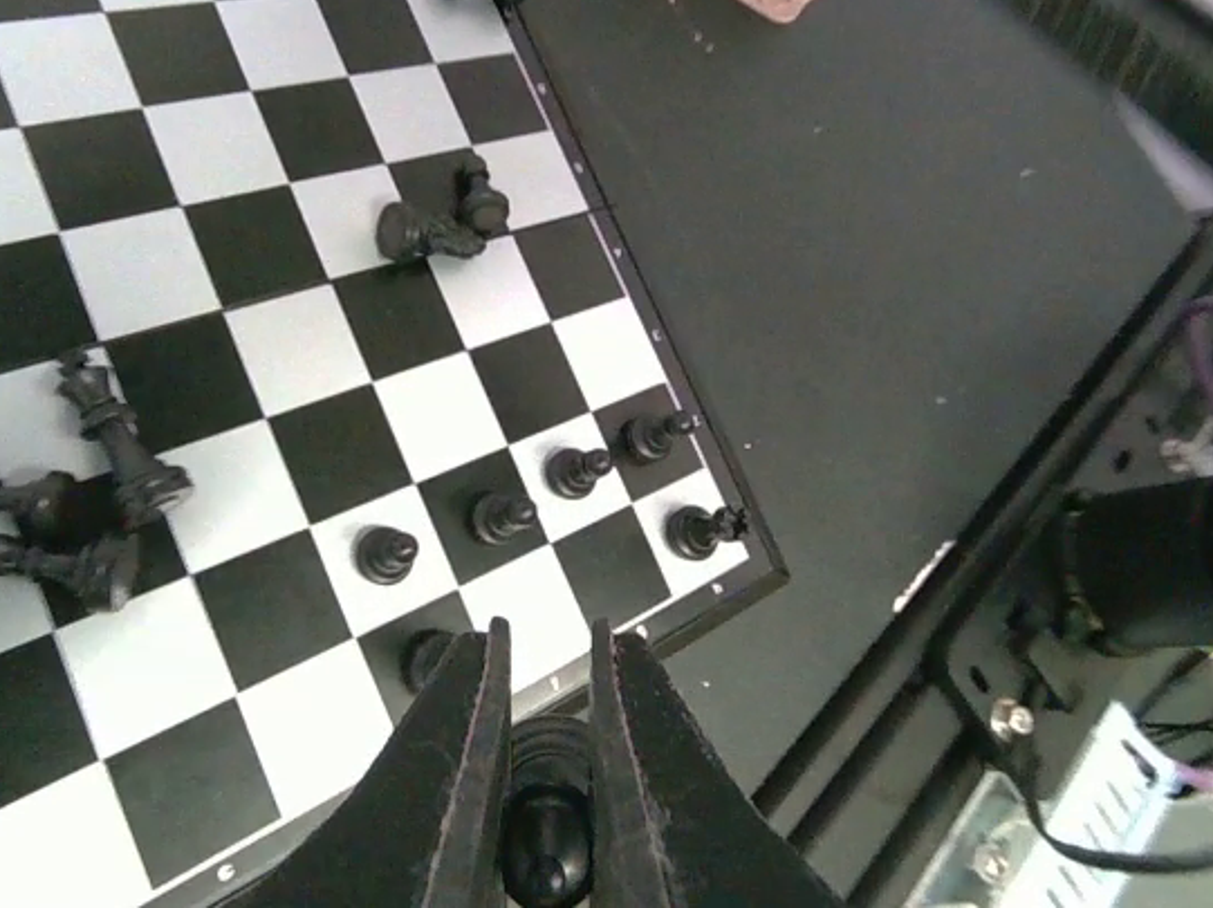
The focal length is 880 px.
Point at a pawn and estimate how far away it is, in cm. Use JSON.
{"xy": [389, 550], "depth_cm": 23.3}
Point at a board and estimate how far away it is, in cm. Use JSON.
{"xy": [128, 117], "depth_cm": 24.4}
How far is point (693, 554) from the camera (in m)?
0.273
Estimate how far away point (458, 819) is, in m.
0.060
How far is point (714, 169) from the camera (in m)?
0.354
